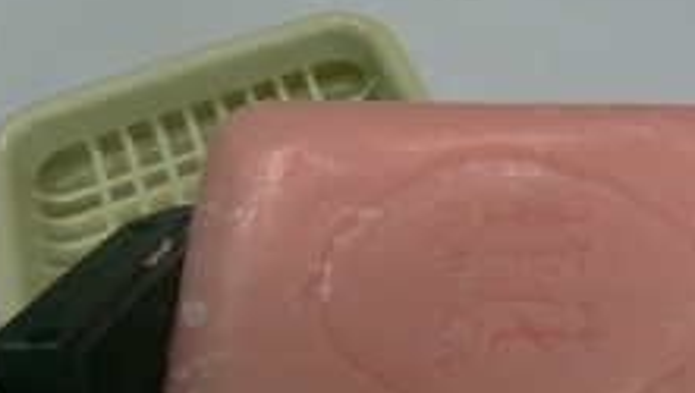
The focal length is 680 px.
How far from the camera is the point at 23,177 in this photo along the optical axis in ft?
0.65

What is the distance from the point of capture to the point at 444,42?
0.810 feet

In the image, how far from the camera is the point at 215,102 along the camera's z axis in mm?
215

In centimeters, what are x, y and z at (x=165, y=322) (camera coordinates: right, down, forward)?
(-2.0, 1.4, 7.9)

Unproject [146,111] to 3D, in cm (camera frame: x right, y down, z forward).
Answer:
(-5.9, -2.5, 21.0)

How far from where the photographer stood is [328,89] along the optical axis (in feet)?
0.73

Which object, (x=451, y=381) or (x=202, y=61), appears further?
(x=202, y=61)

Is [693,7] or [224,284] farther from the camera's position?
[693,7]

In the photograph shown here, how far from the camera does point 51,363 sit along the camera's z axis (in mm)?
64

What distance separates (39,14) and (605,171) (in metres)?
0.26

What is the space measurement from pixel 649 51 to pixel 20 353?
22.9 centimetres

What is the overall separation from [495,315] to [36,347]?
4.4 centimetres

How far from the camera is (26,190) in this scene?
19.6cm

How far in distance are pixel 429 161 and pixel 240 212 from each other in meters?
0.02

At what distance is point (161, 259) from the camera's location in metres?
0.08

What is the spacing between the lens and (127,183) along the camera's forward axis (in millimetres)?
207

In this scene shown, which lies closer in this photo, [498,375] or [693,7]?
[498,375]
